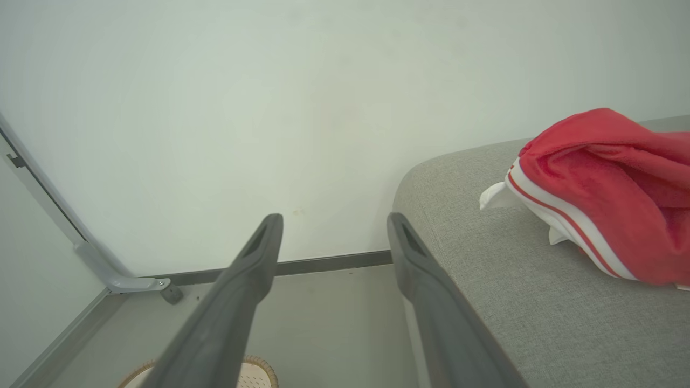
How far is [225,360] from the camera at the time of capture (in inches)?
2.41

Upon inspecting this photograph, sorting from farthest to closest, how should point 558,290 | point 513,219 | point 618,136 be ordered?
point 513,219 → point 558,290 → point 618,136

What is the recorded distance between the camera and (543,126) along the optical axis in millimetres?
514

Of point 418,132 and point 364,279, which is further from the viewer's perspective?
point 364,279

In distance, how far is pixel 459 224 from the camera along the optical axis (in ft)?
1.031

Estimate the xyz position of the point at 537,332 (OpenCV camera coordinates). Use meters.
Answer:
(0.145, 0.091, 0.195)

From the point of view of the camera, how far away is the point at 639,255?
0.171 m

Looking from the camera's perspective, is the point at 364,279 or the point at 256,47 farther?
the point at 364,279

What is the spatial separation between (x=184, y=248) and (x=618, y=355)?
0.880 metres

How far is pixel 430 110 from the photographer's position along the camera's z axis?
1.686 feet

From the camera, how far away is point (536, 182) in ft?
0.603

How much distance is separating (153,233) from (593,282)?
908 millimetres

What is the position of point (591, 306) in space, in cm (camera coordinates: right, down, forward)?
(18.5, 7.1, 19.1)

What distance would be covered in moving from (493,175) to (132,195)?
32.07 inches

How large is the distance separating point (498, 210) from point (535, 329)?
0.145 metres

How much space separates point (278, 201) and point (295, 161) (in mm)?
119

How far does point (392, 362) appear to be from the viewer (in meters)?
0.523

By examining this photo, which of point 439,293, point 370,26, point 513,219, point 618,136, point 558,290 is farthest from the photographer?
point 370,26

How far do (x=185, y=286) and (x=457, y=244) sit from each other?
0.846 m

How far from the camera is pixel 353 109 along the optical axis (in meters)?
0.522

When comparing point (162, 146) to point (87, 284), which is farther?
point (87, 284)

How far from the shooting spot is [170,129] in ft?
1.849

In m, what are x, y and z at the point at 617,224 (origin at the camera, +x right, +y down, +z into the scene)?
(0.185, 0.009, 0.172)
